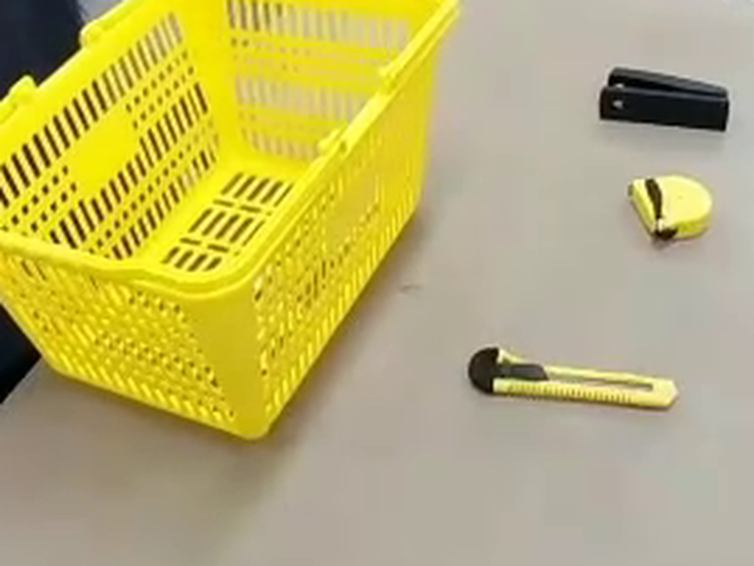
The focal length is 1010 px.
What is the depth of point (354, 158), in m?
0.628
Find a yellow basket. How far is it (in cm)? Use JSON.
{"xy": [180, 208], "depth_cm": 84.7}
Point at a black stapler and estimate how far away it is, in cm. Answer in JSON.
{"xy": [634, 96], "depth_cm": 87.7}
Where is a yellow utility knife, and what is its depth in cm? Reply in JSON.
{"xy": [500, 376], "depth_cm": 69.9}
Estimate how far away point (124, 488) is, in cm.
68.0
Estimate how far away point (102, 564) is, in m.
0.641
